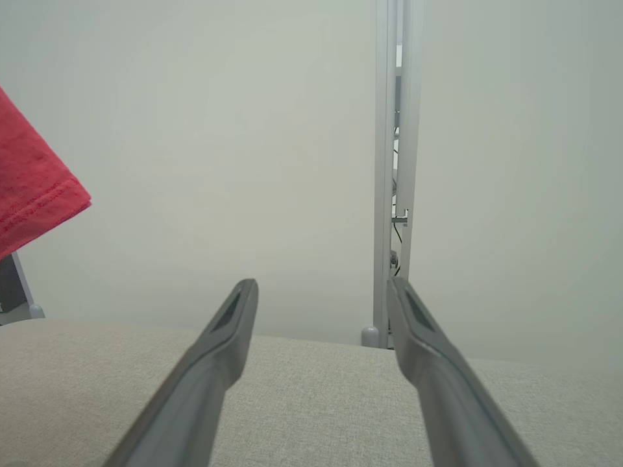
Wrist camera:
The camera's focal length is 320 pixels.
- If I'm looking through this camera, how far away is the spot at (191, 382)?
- That's 66 mm.
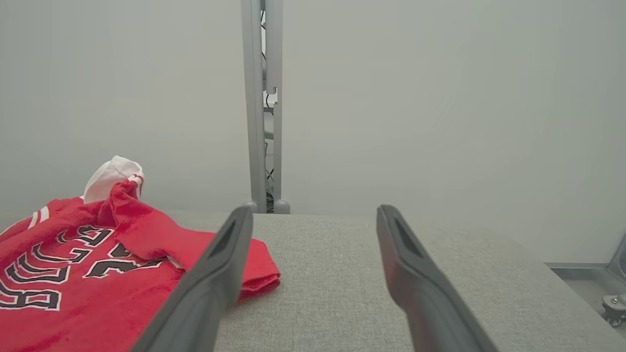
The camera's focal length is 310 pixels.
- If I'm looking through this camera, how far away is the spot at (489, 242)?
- That's 400 mm.
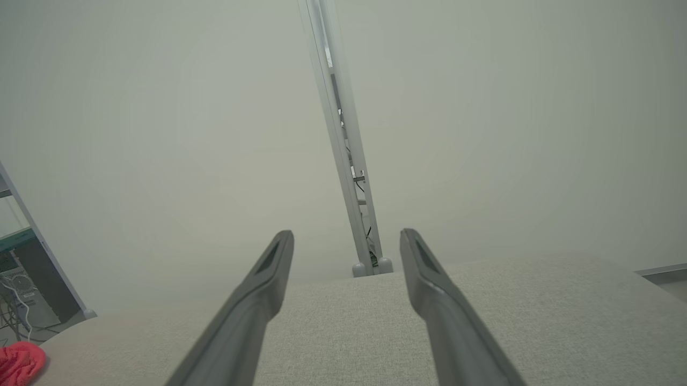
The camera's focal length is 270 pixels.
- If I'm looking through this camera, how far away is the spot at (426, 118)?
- That's 619 mm.
